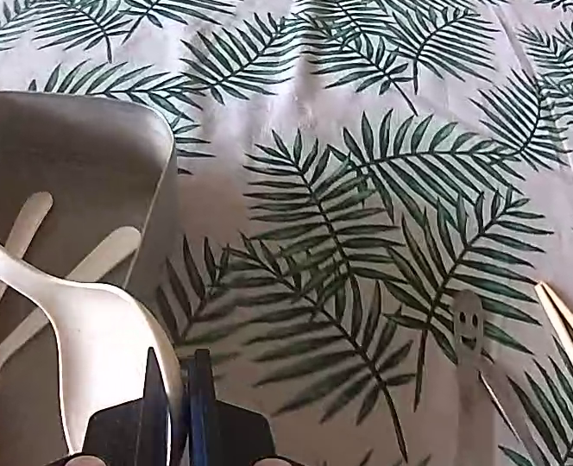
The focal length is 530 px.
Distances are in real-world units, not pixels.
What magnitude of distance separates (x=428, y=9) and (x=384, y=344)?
0.308 meters

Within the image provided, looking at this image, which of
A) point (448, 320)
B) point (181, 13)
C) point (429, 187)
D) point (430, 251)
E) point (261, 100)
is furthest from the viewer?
point (181, 13)

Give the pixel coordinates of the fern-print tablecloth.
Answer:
(353, 68)

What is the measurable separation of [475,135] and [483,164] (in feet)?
0.076

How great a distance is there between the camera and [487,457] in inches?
8.42

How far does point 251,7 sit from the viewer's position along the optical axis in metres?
0.386

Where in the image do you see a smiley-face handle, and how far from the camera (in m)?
(469, 323), 0.250 m

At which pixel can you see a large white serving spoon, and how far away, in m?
(94, 336), 0.141 m

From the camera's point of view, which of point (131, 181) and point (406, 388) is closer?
point (406, 388)

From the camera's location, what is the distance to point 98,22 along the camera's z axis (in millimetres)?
360

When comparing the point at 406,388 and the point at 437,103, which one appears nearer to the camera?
the point at 406,388

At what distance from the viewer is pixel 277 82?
0.334 metres

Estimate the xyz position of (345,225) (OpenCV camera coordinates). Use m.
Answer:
(0.031, -0.004, 0.276)

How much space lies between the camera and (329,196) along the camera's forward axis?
284 millimetres

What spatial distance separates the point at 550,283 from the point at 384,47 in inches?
8.05

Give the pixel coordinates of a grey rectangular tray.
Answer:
(154,206)

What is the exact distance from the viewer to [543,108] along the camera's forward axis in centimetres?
35.8

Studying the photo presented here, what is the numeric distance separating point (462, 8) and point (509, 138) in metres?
0.164

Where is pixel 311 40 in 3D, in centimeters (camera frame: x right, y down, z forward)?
(2.2, -13.6, 36.3)

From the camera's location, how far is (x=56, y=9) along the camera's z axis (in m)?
0.368

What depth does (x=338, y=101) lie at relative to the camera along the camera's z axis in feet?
1.085
